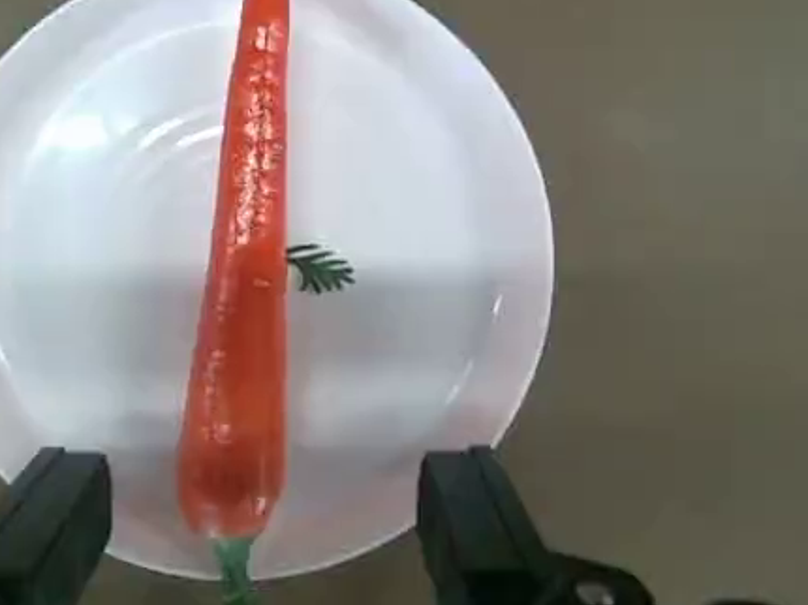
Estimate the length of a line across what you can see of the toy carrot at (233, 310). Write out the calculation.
Real size ≈ 2.3 cm
Edges: (201, 310), (284, 311)
Apparent size = √((284 − 201)² + (311 − 310)²) = 83 px
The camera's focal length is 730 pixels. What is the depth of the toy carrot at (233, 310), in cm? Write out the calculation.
Distance = focal length × real size / apparent size = 730 × 2.3 / 83 = 20.2 cm
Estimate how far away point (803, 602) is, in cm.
25.4
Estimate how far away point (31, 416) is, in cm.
21.4
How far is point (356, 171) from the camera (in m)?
0.230
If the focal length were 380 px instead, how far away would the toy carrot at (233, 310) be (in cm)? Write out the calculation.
Distance = focal length × real size / apparent size = 380 × 2.3 / 83 = 10.5 cm
